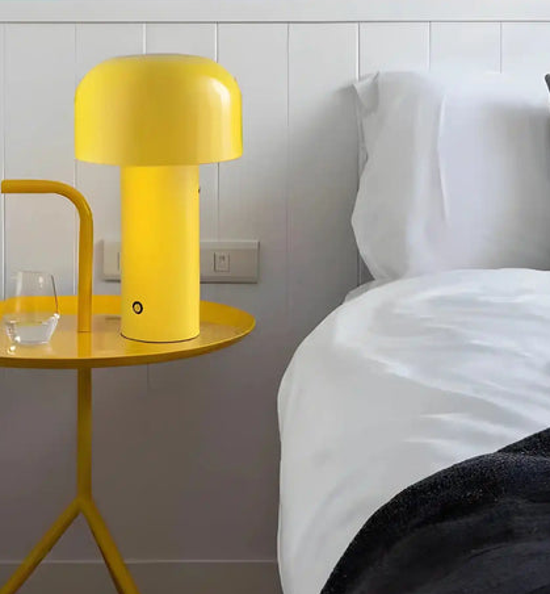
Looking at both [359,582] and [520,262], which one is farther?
[520,262]

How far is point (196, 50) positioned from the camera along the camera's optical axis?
1.82 metres

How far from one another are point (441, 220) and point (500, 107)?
0.25 m

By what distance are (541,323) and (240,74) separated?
0.98 m

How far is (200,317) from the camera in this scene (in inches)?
64.7

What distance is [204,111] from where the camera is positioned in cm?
141

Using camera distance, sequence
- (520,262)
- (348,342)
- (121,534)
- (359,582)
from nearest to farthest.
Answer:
(359,582)
(348,342)
(520,262)
(121,534)

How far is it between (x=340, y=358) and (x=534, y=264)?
0.59 m

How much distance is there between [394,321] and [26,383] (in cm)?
94

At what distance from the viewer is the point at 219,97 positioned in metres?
1.43

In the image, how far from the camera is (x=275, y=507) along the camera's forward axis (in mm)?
1895

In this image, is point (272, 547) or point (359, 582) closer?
point (359, 582)

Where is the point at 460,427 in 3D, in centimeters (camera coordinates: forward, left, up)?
(76, -15, -11)

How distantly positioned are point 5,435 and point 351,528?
1.30 m

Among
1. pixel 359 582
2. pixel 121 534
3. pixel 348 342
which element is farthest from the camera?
pixel 121 534

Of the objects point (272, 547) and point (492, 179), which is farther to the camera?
point (272, 547)

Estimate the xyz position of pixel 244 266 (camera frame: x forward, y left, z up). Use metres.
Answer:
(1.85, 0.06, 0.06)

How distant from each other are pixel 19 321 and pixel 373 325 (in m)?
0.57

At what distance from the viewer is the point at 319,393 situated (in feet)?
3.57

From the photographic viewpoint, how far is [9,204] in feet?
6.01

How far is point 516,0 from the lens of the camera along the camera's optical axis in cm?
182

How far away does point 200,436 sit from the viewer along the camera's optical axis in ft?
6.17

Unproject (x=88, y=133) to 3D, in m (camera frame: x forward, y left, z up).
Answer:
(1.45, 0.30, 0.26)
